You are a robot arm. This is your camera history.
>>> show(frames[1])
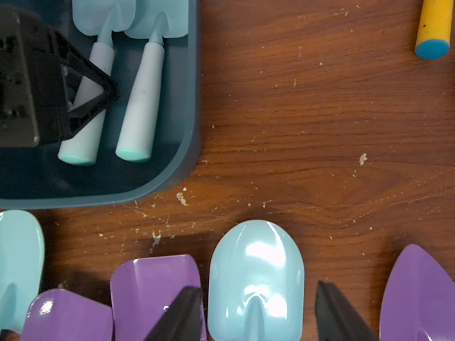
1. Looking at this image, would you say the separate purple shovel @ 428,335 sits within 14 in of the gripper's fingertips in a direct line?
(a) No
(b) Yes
(b)
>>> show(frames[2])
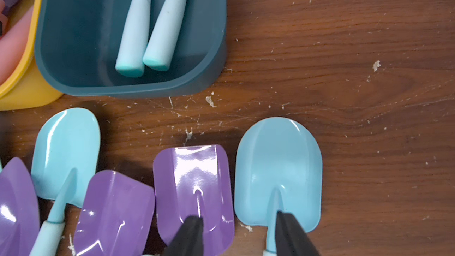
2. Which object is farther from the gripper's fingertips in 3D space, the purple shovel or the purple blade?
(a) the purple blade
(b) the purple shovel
(b)
